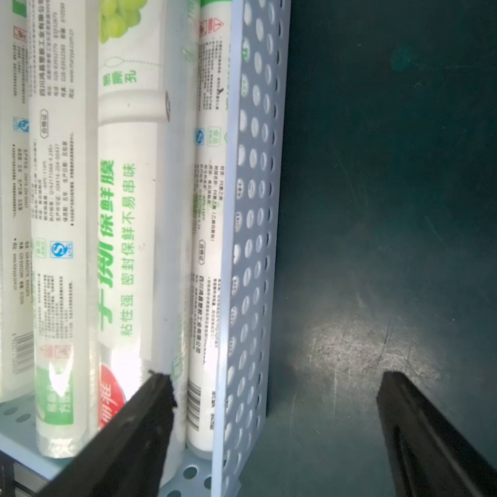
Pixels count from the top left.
1. Determine, in the wrist camera frame, whether the TCP must shift up or down to point straight at the light-blue basket at column 4, row 425.
down
2. teleop check: sideways distance from claw to the light-blue basket at column 4, row 425 (mm)? Positive means left.
188
3. What's the distance to the light-blue basket at column 4, row 425 from the camera position (mm)?
209
